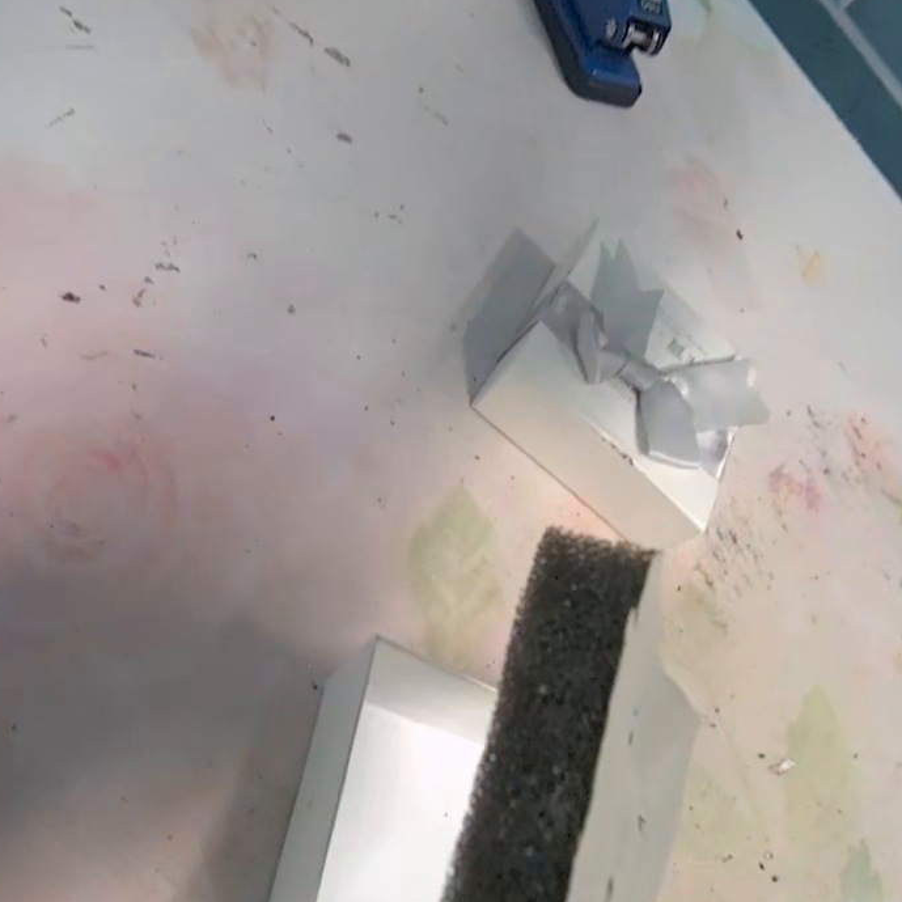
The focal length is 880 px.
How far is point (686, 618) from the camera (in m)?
0.278
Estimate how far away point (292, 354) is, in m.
0.234
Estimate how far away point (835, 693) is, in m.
0.303
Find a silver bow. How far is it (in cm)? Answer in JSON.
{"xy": [697, 401], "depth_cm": 27.5}
